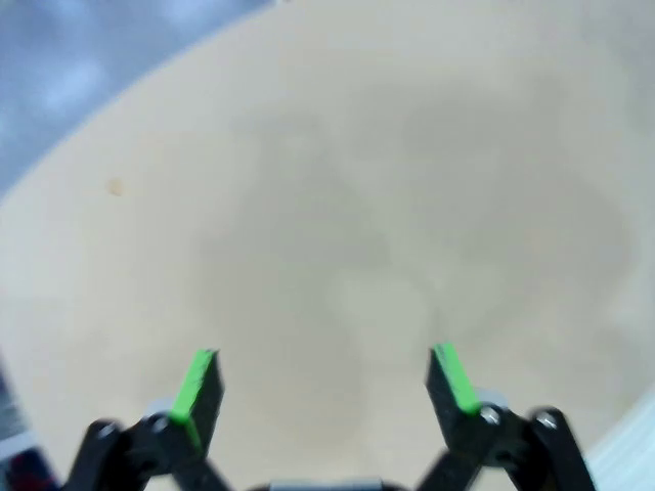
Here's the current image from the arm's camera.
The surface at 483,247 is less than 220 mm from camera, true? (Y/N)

N

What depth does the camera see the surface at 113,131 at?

33.9 cm

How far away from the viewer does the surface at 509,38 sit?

33.3 cm

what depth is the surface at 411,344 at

30.4 cm

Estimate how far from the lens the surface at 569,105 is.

32.1 cm

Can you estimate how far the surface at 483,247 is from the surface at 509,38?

24.5 cm

